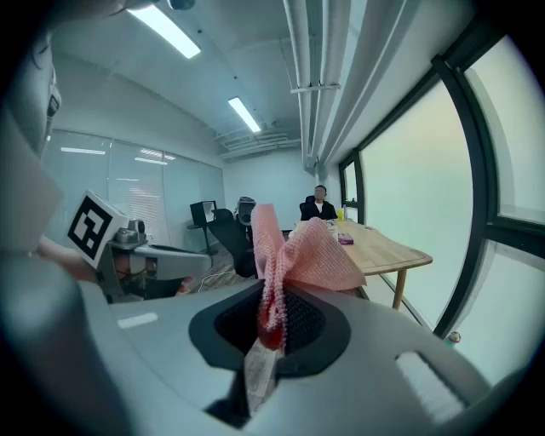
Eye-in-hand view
**Question:** So how far away from us is the pink cloth in this picture? Answer 'N/A' if you can't see it.
**Answer:** around 11 cm

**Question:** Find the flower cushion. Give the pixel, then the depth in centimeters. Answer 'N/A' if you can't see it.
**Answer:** N/A

